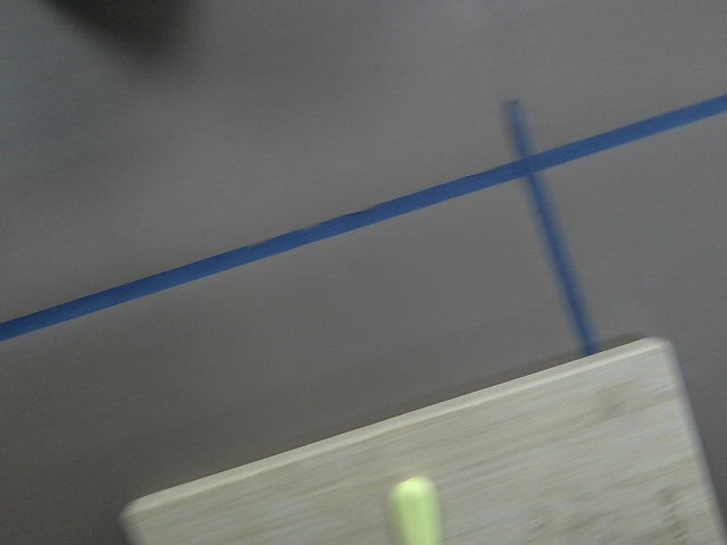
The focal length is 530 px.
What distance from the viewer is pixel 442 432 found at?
305mm

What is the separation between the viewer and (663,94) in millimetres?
320

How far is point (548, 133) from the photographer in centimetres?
31.7

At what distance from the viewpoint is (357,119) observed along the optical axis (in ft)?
1.022

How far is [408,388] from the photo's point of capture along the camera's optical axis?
12.38 inches

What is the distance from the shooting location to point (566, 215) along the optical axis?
318 mm

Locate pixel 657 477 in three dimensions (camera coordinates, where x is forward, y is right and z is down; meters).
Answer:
(0.306, 0.170, 0.118)

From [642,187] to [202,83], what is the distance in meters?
0.275

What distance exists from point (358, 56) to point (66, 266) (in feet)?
0.709

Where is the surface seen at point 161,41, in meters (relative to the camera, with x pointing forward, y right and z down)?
(0.317, -0.121, -0.141)

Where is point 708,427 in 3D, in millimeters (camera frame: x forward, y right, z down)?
(319, 209, 92)

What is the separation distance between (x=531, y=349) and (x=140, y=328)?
23.6cm

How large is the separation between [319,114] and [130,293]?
6.16 inches

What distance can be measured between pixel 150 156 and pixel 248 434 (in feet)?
0.585

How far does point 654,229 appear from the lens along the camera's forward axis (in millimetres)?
320

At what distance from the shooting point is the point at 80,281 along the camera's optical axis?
0.319m

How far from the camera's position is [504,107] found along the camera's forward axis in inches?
12.41

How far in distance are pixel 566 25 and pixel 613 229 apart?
12.6 cm
